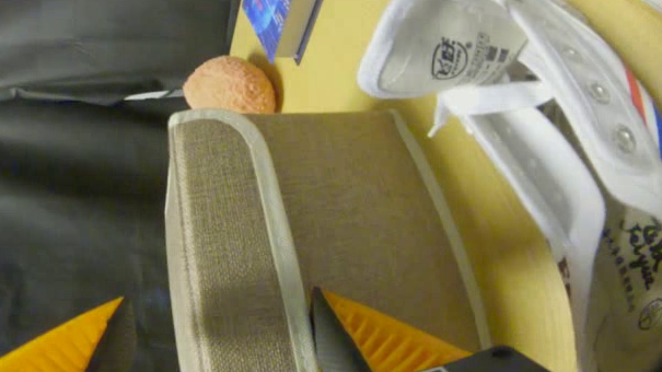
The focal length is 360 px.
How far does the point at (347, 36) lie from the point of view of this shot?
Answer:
12.3 inches
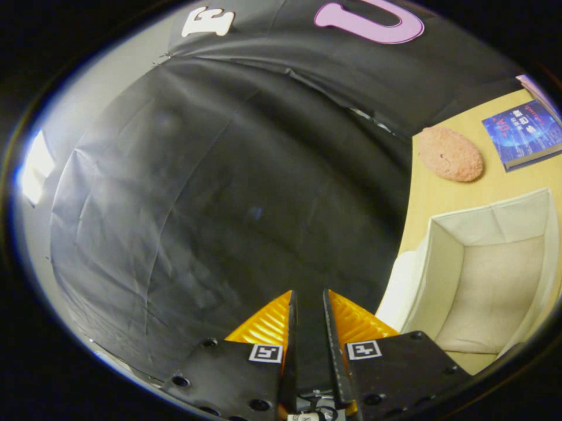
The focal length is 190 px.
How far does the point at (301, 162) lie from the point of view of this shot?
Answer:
20.6 inches
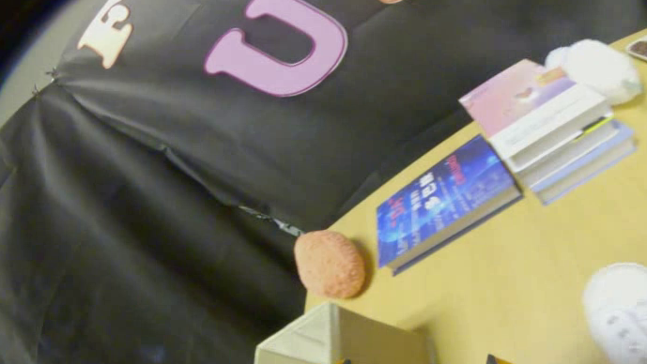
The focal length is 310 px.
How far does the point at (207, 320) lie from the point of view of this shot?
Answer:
25.0 inches
